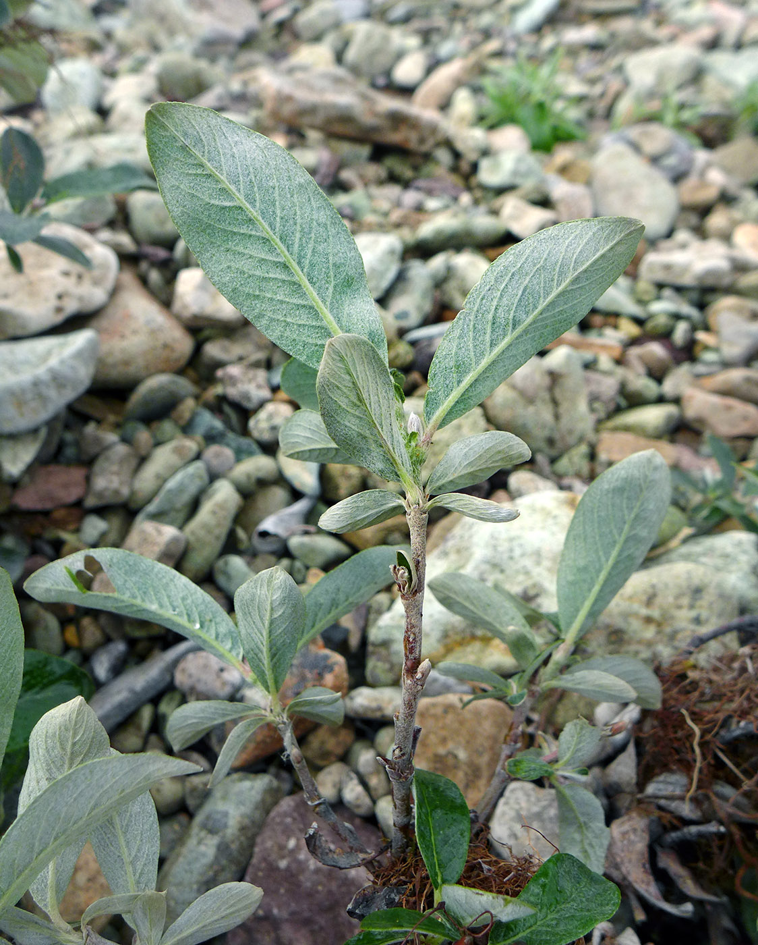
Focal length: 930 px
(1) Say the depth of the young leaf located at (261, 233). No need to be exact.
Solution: 243 millimetres
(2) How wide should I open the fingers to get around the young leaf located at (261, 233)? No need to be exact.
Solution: 37 millimetres
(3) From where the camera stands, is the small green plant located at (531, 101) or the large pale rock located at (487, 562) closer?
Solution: the large pale rock
